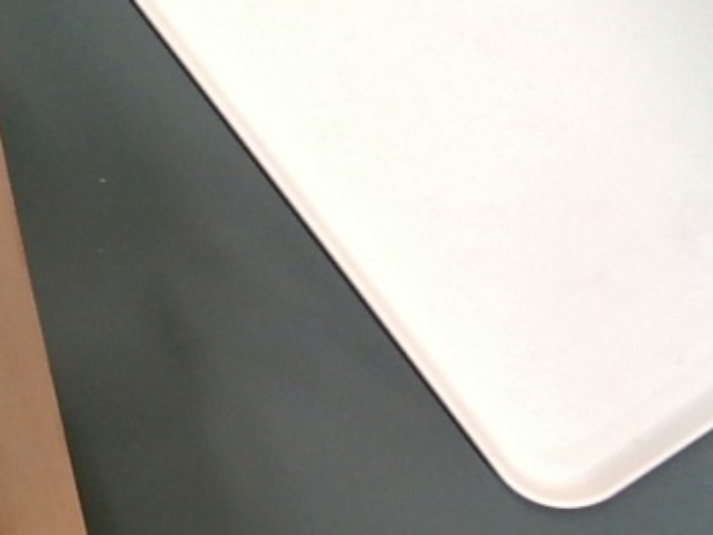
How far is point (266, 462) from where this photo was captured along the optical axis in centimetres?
38.1

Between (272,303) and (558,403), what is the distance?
0.14 m

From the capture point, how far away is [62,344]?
39.2 cm

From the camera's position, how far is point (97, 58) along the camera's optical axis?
0.39 metres

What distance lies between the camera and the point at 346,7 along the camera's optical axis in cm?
37.5

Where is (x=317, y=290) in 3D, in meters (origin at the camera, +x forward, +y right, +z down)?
(0.378, -0.019, 0.012)

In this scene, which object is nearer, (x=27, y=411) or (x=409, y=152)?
(x=27, y=411)

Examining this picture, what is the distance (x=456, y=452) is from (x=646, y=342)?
0.323 ft

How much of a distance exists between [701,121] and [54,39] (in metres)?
0.31

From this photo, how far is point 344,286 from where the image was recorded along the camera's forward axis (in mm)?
377

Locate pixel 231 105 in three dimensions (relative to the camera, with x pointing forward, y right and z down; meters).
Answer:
(0.379, -0.060, -0.077)

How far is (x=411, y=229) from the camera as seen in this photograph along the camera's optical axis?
1.219 ft

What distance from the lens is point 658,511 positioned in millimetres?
363

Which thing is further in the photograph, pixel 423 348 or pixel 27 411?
pixel 423 348

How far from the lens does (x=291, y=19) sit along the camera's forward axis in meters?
0.38

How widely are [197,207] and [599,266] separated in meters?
0.19

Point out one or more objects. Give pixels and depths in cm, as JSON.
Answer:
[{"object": "cream tray", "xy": [521, 135], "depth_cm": 36.7}]
